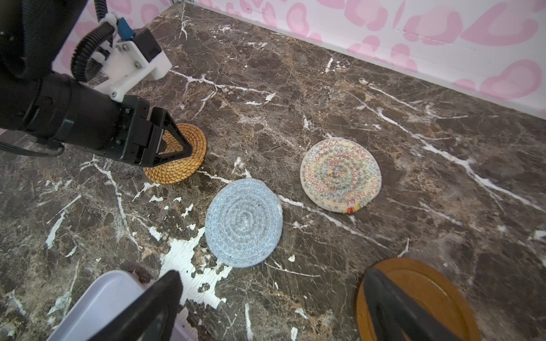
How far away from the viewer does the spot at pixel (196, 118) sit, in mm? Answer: It's roughly 342 mm from the lens.
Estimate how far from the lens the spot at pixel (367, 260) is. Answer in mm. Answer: 222 mm or so.
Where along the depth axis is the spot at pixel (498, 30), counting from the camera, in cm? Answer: The depth is 26.5 cm.
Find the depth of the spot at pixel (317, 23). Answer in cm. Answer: Somewhere near 39.9 cm.
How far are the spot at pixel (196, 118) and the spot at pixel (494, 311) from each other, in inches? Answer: Looks like 17.5 in.
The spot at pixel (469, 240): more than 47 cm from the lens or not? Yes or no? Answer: no
